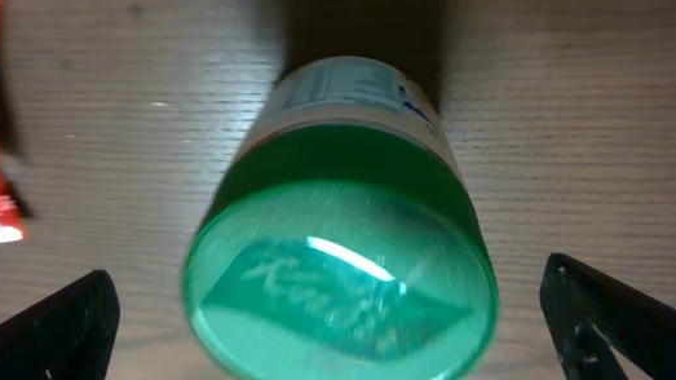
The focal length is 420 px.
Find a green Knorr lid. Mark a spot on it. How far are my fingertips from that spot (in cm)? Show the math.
Where the fingertips would meet: pixel (318, 299), depth: about 9.5 cm
Green Knorr lid: pixel (339, 278), depth: about 8.0 cm
Ahead = object depth - fingertip depth = 8.0 - 9.5 = -1.5 cm
Right of the fingertips: about 0.4 cm
Down from the fingertips: about -0.9 cm
Distance = sqrt(ahead^2 + right^2 + down^2) = sqrt((-1.5)^2 + 0.4^2 + (-0.9)^2) = 1.8 cm
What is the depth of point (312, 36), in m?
0.145
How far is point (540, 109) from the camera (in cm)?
14.9
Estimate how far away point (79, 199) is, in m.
0.188
